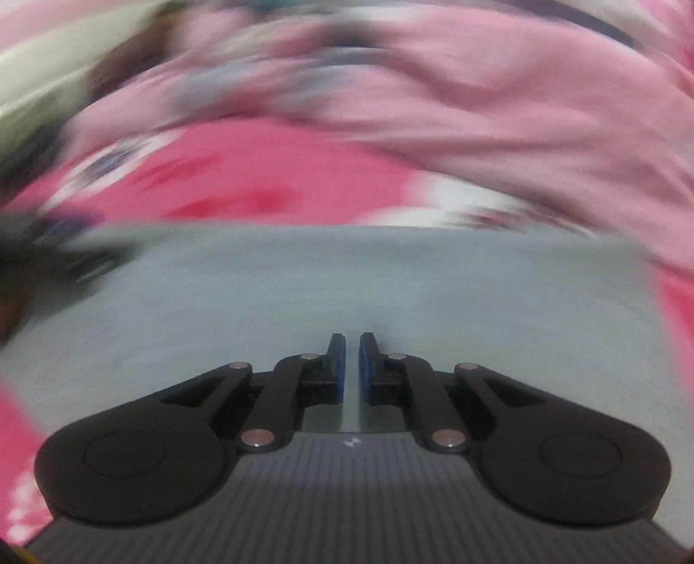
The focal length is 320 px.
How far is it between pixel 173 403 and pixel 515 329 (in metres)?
0.15

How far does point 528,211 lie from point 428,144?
11.5cm

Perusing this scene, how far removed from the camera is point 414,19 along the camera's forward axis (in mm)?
319

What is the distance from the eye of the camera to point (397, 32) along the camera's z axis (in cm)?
32.7

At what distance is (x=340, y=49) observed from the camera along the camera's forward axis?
382 millimetres

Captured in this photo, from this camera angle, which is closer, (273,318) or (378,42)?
(273,318)

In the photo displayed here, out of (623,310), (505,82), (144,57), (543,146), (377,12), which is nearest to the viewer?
(623,310)

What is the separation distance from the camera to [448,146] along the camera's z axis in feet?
0.93

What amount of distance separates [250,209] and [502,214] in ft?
0.68

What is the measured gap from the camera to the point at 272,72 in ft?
1.45

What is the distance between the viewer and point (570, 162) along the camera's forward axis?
234 mm

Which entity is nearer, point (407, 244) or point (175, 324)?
point (175, 324)

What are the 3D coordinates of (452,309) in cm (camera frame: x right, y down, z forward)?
(4.9, 2.0, 15.6)

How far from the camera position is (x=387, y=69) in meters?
0.35

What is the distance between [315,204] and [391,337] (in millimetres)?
147

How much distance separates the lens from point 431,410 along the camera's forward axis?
0.07 metres

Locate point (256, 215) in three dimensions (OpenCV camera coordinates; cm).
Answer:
(-7.8, -4.2, 24.8)
